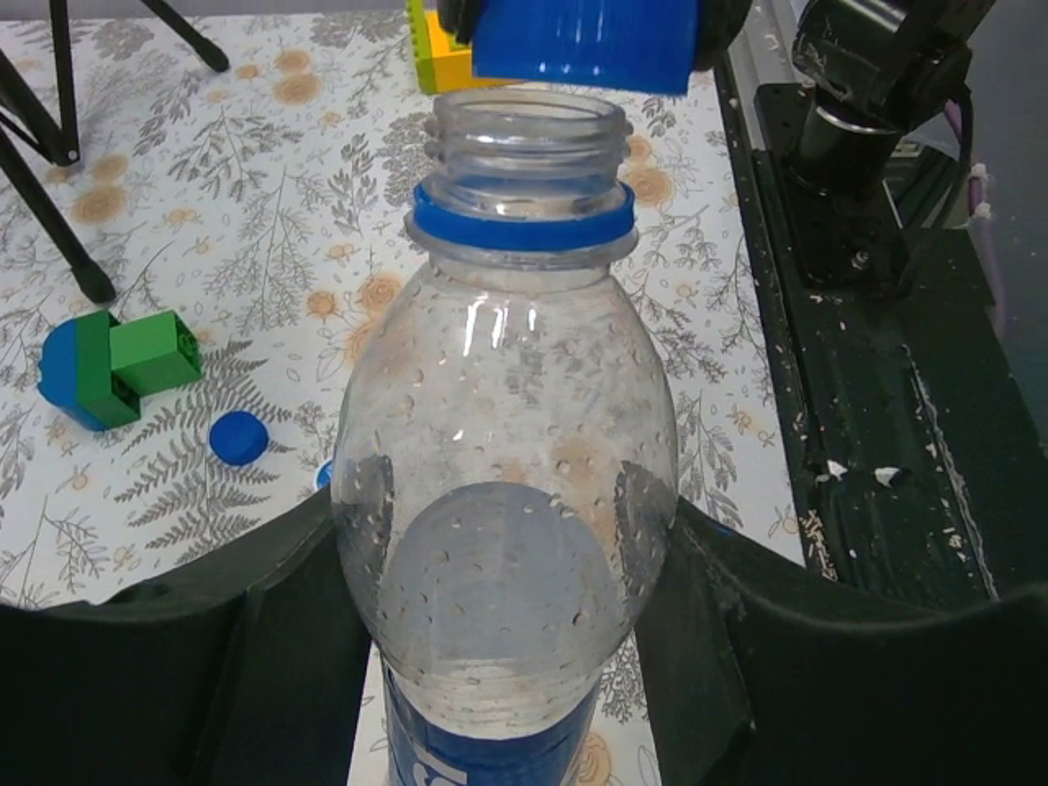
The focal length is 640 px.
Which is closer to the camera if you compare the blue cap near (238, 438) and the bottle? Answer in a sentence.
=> The bottle is the nearer one.
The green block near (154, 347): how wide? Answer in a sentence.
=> It measures about 5.0 cm.
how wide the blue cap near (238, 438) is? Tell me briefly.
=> Something like 2.9 cm.
